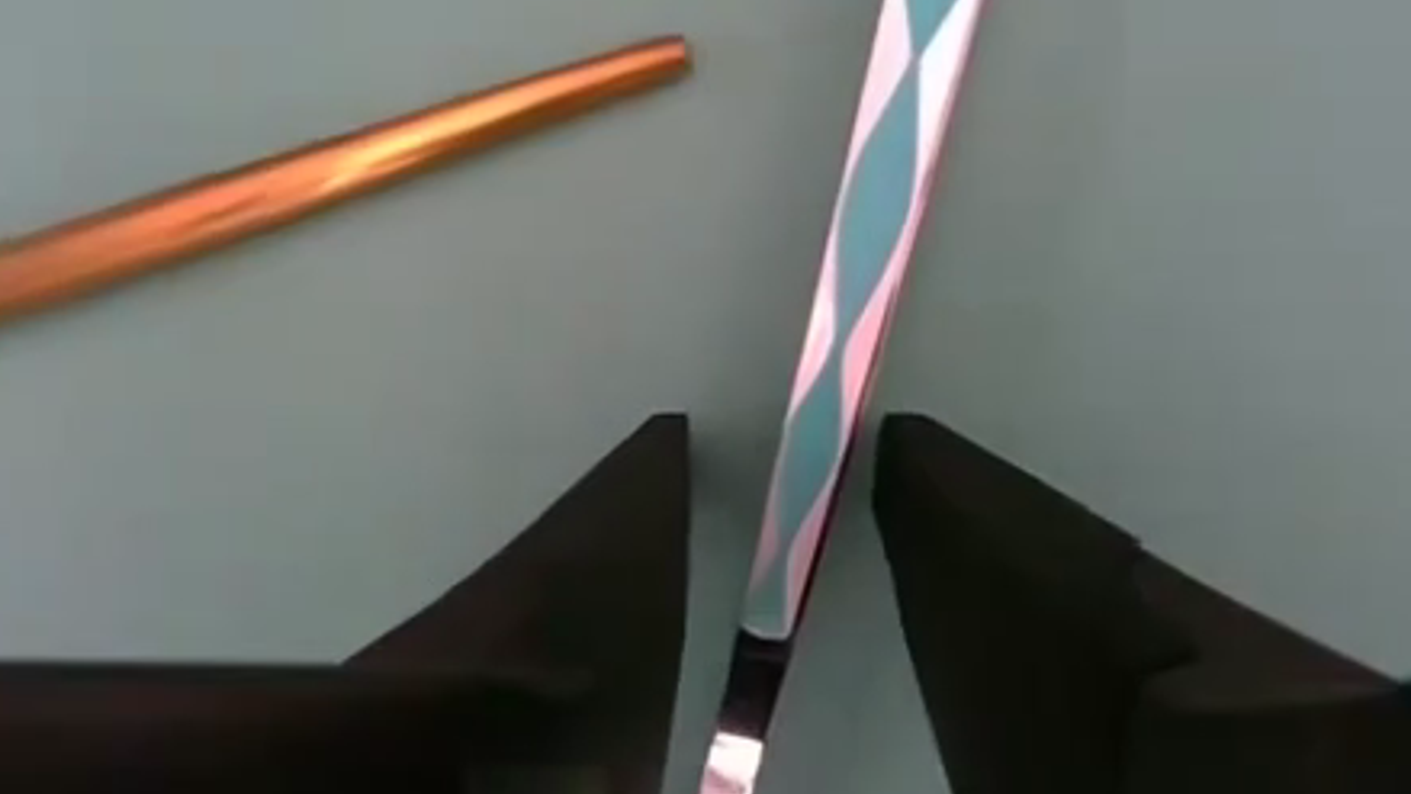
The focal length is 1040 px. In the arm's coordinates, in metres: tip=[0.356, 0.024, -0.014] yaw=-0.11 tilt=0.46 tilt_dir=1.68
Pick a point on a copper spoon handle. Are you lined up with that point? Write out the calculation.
Copper spoon handle: pixel (162, 239)
Spot straight below the gripper: (783, 457)
Error right in the picture ~ -0.064 m
Error up in the picture ~ 0.022 m
Picture right, in the arm's axes = (cos(yaw), sin(yaw)) = (cos(-0.11), sin(-0.11)) = (0.994, -0.110)
Picture up, in the arm's axes = (-sin(yaw), cos(yaw)) = (0.110, 0.994)
Move = error right * picture right + error up * picture up = -0.064 * (0.994, -0.110) + 0.022 * (0.110, 0.994) = (-0.061, 0.029) m
New position = tip + move = (0.356, 0.024) + (-0.061, 0.029) = (0.295, 0.053) m
Length of the move = sqrt((-0.061)**2 + 0.029**2) = 0.068 m
Lined up (within 0.02 m)? 0.068 >= 0.02, so no
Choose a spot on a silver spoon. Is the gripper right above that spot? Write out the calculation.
Silver spoon: pixel (888, 197)
Spot straight below the gripper: (783, 457)
Error right in the picture ~ 0.010 m
Error up in the picture ~ 0.025 m
Picture right, in the arm's axes = (cos(yaw), sin(yaw)) = (cos(-0.11), sin(-0.11)) = (0.994, -0.110)
Picture up, in the arm's axes = (-sin(yaw), cos(yaw)) = (0.110, 0.994)
Move = error right * picture right + error up * picture up = 0.010 * (0.994, -0.110) + 0.025 * (0.110, 0.994) = (0.013, 0.024) m
New position = tip + move = (0.356, 0.024) + (0.013, 0.024) = (0.369, 0.048) m
Length of the move = sqrt(0.013**2 + 0.024**2) = 0.027 m
Lined up (within 0.02 m)? 0.027 >= 0.02, so no
